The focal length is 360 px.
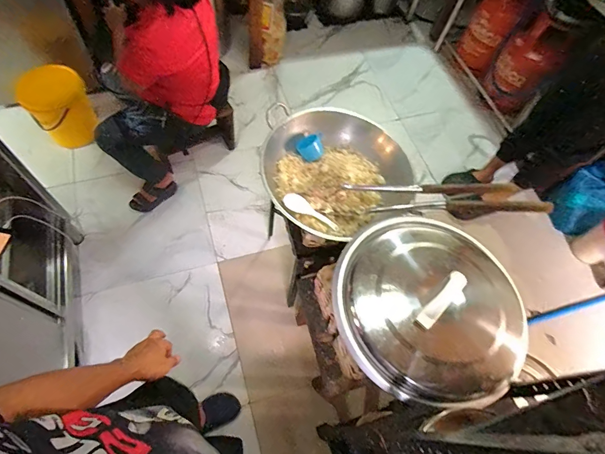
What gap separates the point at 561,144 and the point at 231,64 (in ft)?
6.03

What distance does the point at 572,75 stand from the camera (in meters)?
1.74

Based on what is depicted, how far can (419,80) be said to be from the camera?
2.42m

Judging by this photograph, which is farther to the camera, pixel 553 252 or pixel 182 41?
pixel 553 252

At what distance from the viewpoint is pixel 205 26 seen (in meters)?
1.28

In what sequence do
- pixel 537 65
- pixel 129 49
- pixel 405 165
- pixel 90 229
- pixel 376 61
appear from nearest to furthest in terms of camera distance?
pixel 405 165
pixel 129 49
pixel 90 229
pixel 537 65
pixel 376 61

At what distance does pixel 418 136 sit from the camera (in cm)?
248.3

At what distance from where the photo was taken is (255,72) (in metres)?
2.32

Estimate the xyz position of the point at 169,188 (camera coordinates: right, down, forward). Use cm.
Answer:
(-68.4, -19.8, 179.0)

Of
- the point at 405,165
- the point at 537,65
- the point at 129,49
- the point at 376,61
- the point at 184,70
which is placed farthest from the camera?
the point at 376,61

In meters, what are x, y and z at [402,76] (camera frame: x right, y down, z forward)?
(0.648, -0.988, 2.441)

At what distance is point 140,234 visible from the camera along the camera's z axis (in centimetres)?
160.3

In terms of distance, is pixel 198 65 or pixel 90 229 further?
pixel 90 229

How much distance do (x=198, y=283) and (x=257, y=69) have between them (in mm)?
1535

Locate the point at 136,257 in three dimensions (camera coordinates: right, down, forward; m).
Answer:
(-0.753, 0.139, 1.565)

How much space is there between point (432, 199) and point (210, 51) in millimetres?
982

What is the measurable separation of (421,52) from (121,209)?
6.692ft

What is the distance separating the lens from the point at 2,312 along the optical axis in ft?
3.07

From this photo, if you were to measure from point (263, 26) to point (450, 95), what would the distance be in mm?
1229

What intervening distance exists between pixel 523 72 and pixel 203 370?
2156 mm

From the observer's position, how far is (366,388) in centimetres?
131.9

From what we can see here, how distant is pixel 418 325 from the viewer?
29.96 inches

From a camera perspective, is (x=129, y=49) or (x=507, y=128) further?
(x=507, y=128)
